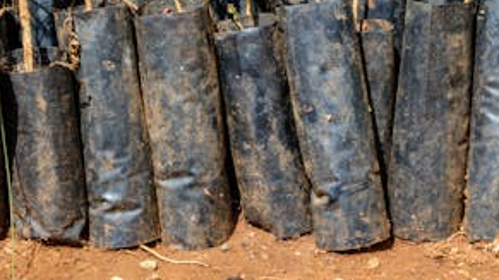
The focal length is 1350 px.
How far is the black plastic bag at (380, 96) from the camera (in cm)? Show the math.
Edges: (382, 18), (382, 168)
Actual size ~ 35.0 cm
Apparent size = 168 - 18 = 150 px
Distance from the camera = focal length * actual size / apparent size = 1350 * 35.0 / 150 = 315.0 cm
